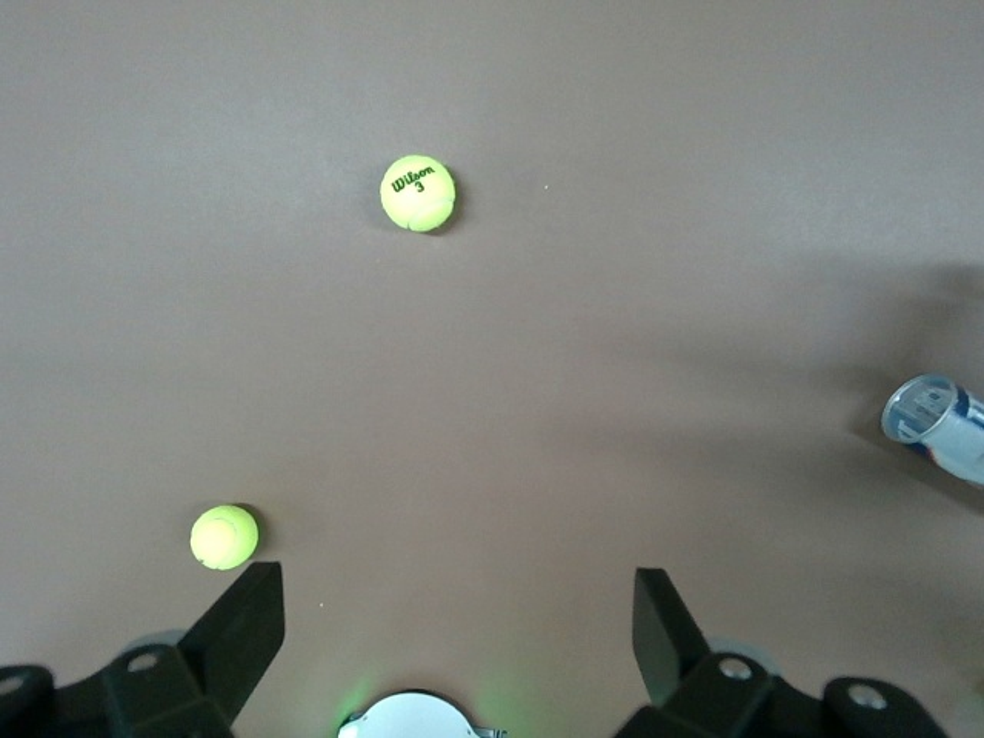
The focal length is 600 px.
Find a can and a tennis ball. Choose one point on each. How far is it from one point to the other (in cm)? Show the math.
Can: at (930, 414), depth ≈ 57.4 cm
Tennis ball: at (418, 185), depth ≈ 53.4 cm
Offset across the image ≈ 53.4 cm
Depth offset = 57.4 − 53.4 = 4.0 cm
Straight-line distance = √(offset across the image² + depth offset²) = √(53.4² + 4.0²) = 53.5 cm
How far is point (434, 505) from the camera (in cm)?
66.7
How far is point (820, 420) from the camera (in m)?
0.629
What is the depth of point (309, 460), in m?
0.662
